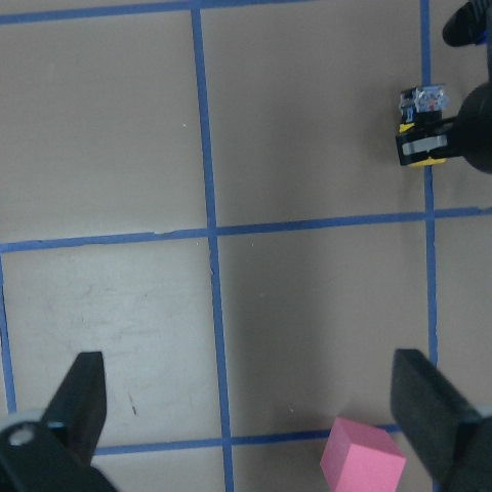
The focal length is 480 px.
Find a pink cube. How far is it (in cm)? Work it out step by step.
Position in the image: (363, 460)
Opposite edges: (324, 451), (402, 472)
Span in pixels = √((402 - 324)² + (472 - 451)²) = 81 px
True span ≈ 8.3 cm
Distance = focal length × true span / span in pixels = 480 × 8.3 / 81 = 49.2 cm
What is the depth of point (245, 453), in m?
0.544
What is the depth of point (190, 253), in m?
0.523
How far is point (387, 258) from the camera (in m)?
0.525
